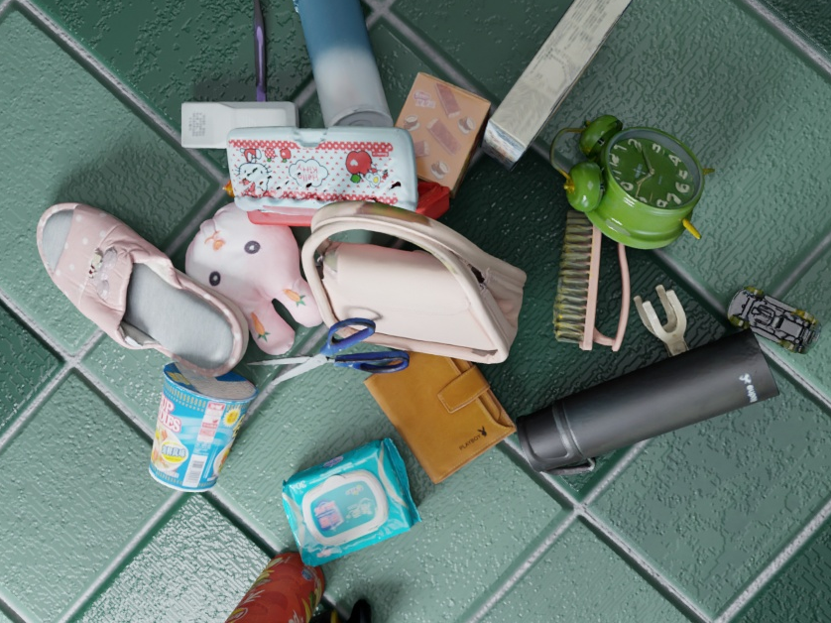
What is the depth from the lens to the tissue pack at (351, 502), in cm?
93.3
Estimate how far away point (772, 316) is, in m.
0.888
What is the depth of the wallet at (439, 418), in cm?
93.7
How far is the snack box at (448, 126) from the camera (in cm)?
90.8
